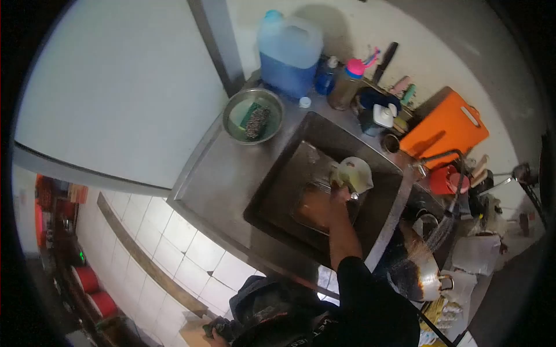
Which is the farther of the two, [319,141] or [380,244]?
[319,141]

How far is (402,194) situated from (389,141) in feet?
0.692

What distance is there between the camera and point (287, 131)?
0.596 m

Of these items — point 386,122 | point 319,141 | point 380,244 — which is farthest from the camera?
point 319,141

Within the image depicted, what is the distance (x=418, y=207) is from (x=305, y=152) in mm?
662

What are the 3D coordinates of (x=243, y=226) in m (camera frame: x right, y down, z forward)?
(-0.127, 0.165, 0.542)

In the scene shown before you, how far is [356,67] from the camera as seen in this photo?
1.327 feet

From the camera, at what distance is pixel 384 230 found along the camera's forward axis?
55.0 cm

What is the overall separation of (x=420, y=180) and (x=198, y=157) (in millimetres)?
856

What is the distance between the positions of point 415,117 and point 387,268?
573 millimetres

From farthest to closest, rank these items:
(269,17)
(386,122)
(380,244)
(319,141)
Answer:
1. (319,141)
2. (380,244)
3. (386,122)
4. (269,17)

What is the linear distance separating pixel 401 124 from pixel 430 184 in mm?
282

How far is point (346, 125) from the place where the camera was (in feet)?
2.044

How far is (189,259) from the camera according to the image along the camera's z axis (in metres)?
1.266

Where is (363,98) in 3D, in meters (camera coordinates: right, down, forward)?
(0.287, -0.272, 0.545)

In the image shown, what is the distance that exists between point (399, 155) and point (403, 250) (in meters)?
0.370

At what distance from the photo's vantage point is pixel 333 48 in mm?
530

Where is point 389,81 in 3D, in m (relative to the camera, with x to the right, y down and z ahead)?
(0.360, -0.316, 0.463)

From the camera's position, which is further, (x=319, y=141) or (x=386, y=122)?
(x=319, y=141)

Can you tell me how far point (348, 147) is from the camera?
69.9 centimetres

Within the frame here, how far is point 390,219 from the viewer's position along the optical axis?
0.554 m

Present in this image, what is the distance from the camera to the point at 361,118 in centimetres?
59.8
